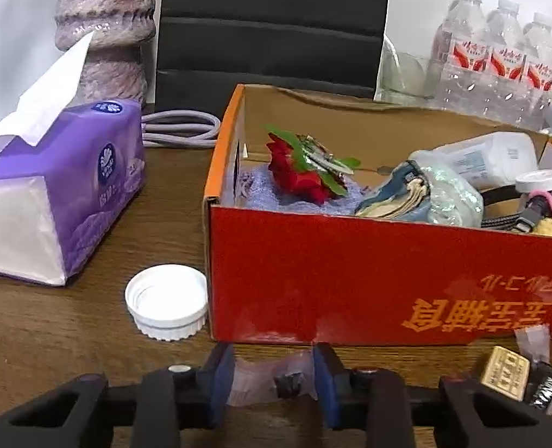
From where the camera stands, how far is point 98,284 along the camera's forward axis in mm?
203

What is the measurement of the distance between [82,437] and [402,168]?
21.6 centimetres

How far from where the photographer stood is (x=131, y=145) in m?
0.266

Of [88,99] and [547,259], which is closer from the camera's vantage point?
[547,259]

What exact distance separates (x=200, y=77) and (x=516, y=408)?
0.435 metres

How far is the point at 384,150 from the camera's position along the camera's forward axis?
36.0cm

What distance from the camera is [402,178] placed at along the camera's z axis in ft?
0.736

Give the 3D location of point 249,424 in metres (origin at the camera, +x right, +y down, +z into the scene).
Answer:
(-0.010, 0.076, 0.142)

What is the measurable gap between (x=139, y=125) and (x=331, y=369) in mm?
233

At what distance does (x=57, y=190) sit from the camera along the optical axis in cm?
17.5

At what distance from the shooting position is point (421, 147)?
1.176 feet

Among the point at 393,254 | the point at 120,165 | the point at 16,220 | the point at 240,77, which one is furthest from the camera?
the point at 240,77

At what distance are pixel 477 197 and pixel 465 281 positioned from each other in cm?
9.6

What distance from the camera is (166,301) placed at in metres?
0.177

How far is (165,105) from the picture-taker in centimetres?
43.9

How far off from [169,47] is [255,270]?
0.357 meters

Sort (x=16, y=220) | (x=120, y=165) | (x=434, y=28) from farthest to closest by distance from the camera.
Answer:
1. (x=434, y=28)
2. (x=120, y=165)
3. (x=16, y=220)

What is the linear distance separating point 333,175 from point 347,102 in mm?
98

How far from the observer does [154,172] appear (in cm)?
33.2

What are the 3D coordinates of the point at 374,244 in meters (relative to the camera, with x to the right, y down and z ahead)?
(0.036, 0.007, 0.145)

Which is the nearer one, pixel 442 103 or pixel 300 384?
pixel 300 384

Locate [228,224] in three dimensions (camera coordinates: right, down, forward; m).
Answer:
(-0.016, 0.000, 0.140)

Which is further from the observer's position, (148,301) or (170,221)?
(170,221)
